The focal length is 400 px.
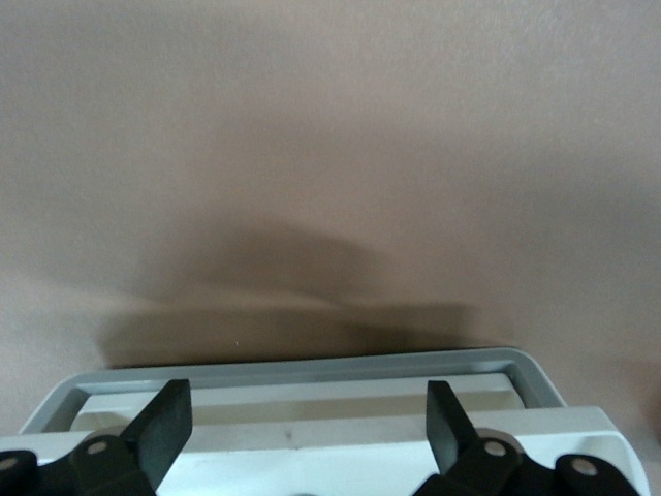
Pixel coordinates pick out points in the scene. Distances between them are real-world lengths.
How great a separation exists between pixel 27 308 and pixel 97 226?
0.076 m

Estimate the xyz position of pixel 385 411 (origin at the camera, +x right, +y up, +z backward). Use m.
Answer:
(0.029, -0.087, -0.219)

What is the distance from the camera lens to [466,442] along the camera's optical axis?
0.113m

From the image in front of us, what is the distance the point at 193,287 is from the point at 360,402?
0.113m

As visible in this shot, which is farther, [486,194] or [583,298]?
[583,298]

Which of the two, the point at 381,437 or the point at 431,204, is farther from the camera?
the point at 431,204

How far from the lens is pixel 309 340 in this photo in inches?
9.47

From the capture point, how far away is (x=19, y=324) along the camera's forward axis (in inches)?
9.26

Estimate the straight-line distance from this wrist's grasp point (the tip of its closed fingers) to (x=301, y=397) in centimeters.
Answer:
6.6

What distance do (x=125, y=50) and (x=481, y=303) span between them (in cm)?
21.5

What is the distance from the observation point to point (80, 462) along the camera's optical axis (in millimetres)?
99

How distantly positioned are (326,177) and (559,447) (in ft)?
0.507

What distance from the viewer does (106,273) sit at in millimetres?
218

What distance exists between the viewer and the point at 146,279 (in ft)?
0.722

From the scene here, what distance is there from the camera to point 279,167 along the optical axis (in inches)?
7.49

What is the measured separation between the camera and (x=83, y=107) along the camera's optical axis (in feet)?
0.582

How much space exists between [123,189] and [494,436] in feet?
0.621

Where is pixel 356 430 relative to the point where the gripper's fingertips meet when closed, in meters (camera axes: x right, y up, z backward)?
(0.020, -0.014, -0.006)

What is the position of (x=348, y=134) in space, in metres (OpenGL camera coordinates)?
(0.007, 0.054, -0.183)

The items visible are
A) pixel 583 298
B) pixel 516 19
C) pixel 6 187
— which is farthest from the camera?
pixel 583 298

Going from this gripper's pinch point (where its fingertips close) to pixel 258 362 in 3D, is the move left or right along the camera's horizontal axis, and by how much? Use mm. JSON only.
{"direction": "left", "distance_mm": 37}

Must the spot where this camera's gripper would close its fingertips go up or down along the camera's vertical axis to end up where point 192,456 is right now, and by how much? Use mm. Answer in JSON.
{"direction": "down", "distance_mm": 21}

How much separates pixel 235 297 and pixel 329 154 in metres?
0.097

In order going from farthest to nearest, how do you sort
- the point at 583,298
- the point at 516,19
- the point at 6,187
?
the point at 583,298 > the point at 6,187 > the point at 516,19

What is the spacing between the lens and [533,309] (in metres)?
0.229

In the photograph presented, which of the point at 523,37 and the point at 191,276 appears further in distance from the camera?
the point at 191,276

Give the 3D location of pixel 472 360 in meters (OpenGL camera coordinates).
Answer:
(0.082, -0.063, -0.235)
